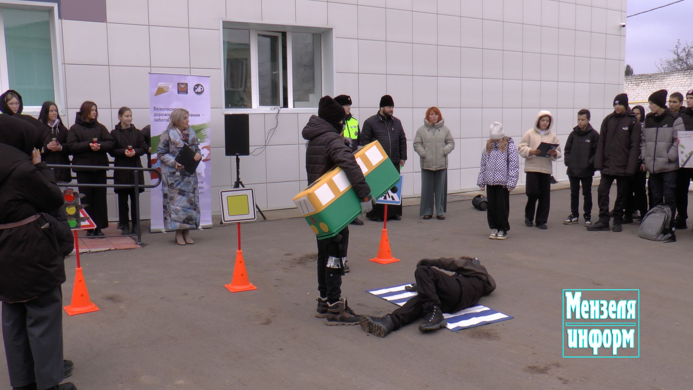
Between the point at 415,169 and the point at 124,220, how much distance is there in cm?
630

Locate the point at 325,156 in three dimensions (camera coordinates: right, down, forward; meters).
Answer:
(-0.18, -0.33, 4.83)

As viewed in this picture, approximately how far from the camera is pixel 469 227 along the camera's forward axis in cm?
927

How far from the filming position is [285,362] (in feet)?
13.5

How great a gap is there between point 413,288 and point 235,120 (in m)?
5.00

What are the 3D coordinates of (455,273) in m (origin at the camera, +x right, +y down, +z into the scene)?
(1.03, 0.74, 5.28)

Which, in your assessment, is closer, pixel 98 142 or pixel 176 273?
pixel 176 273

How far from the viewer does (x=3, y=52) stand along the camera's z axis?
8797 mm

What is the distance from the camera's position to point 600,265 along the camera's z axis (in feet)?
22.2

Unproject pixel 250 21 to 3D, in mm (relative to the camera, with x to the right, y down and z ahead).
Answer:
(-1762, -3189, 10297)

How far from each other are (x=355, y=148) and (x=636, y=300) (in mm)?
4822

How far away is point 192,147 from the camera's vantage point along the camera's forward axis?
312 inches

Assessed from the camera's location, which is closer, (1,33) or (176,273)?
(176,273)

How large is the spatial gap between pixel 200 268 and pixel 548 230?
548 centimetres

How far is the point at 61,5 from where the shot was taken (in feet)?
28.5

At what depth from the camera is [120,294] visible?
574 centimetres

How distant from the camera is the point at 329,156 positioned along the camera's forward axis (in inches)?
189

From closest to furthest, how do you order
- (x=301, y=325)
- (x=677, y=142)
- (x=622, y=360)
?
(x=622, y=360) → (x=301, y=325) → (x=677, y=142)

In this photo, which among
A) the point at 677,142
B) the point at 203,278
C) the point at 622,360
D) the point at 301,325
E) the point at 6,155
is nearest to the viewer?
the point at 6,155

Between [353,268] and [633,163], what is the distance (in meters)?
4.80

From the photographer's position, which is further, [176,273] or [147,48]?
[147,48]

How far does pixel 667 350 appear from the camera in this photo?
4.27 metres

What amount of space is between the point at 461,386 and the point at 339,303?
154cm
